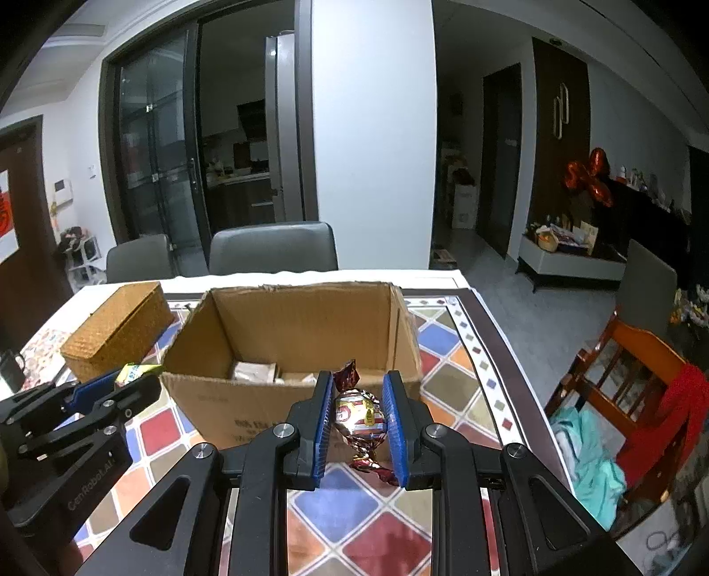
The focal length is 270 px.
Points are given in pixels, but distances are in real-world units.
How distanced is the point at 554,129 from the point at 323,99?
1902 mm

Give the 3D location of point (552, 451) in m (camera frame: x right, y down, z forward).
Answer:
(0.248, 0.187, 0.246)

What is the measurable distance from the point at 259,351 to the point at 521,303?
2045 mm

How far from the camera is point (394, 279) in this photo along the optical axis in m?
0.64

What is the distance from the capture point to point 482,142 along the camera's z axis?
2.67 m

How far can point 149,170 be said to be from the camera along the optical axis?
123.7 cm

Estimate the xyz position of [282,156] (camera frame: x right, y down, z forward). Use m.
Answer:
(-0.430, -0.838, 1.337)

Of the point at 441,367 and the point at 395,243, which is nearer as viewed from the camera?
the point at 441,367

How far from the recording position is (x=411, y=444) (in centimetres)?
6.8

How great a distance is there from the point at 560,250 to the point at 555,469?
85.64 inches

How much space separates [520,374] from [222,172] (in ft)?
13.21

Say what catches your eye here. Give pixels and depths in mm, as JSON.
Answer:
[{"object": "slippery foil-wrapped candy", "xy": [360, 414], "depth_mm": 104}]

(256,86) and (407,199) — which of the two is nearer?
(407,199)

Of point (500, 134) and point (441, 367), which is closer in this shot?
point (441, 367)

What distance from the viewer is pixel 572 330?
1.54 meters

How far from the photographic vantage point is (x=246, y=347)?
356mm

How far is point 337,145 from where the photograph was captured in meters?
1.15

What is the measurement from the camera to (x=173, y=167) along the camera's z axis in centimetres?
125.1
